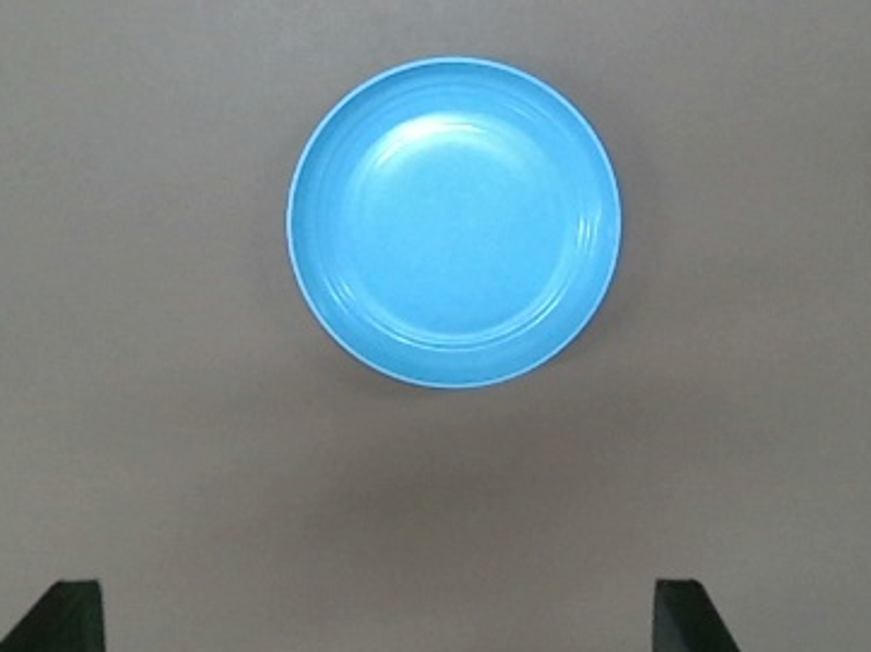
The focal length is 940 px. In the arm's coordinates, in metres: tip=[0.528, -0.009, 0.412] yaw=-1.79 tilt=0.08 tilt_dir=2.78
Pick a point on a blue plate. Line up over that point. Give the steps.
Blue plate: at (451, 196)
Spot straight below the gripper: (431, 241)
Error right in the picture ≈ 0.013 m
Error up in the picture ≈ 0.026 m
Picture right, in the arm's axes = (cos(yaw), sin(yaw)) = (cos(-1.79), sin(-1.79)) = (-0.217, -0.976)
Picture up, in the arm's axes = (-sin(yaw), cos(yaw)) = (0.976, -0.217)
Move = error right × picture right + error up × picture up = 0.013 × (-0.217, -0.976) + 0.026 × (0.976, -0.217) = (0.023, -0.018) m
Goal = tip + move = (0.528, -0.009) + (0.023, -0.018) = (0.551, -0.027) m
Distance to move = √(0.023² + (-0.018)²) = 0.029 m
Lined up already (within 0.02 m)? 0.029 ≥ 0.02, so no
